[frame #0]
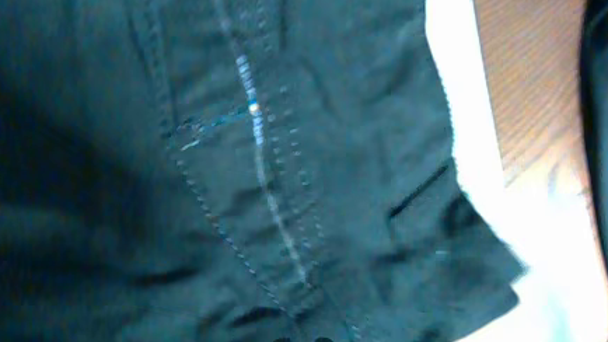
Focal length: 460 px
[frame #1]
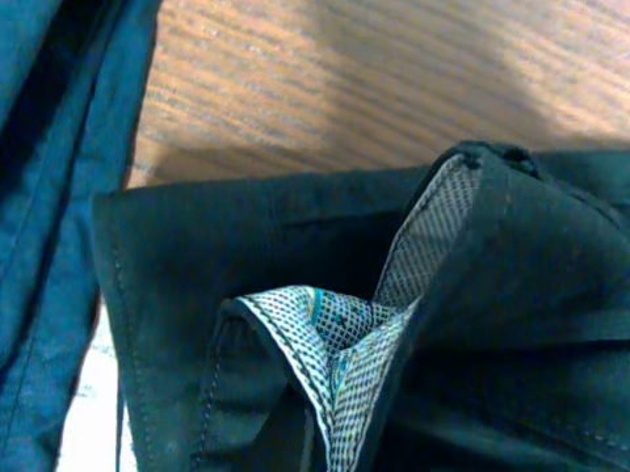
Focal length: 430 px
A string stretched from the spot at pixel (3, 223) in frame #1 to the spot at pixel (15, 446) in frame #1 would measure 59 mm.
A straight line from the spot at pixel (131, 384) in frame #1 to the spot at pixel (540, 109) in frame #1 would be 154 mm long.
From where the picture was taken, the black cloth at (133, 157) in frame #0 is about 154 mm away.
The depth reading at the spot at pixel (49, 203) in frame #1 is 113 mm.
